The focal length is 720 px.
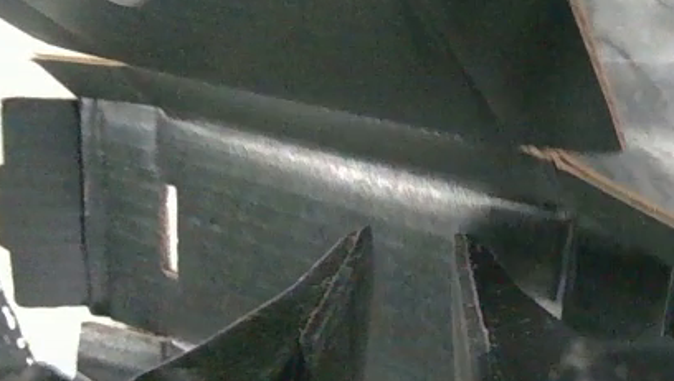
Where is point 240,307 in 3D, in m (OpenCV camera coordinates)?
(-0.028, 0.035, 0.222)

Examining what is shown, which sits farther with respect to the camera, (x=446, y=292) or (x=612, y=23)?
(x=446, y=292)

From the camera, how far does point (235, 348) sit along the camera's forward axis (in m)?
0.089

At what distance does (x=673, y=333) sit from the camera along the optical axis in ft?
0.472

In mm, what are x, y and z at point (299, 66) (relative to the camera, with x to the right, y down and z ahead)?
(-6, -23, 133)

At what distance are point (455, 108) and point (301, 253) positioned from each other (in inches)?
3.58

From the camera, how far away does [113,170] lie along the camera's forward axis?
23.8 cm

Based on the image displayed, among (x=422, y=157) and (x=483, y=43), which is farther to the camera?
(x=422, y=157)

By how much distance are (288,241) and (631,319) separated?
0.312 feet

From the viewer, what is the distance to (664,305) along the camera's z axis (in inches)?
5.67

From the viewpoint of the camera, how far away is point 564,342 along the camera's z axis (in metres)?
0.084

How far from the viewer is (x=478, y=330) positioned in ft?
0.301

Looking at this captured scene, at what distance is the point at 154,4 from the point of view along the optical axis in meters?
0.133

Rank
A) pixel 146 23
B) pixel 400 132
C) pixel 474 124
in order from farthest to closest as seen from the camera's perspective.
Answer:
pixel 400 132 > pixel 146 23 > pixel 474 124

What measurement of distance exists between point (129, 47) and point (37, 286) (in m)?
0.118

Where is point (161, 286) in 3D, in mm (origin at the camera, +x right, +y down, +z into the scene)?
(-55, 30, 241)

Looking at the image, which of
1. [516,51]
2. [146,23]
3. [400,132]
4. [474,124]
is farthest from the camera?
[400,132]

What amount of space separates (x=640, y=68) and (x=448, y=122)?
0.044 meters

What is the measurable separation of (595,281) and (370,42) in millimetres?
80

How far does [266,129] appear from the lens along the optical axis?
7.72 inches

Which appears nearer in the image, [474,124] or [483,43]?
[483,43]

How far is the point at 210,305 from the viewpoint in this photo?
23.0 centimetres

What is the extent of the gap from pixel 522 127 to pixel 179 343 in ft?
0.532
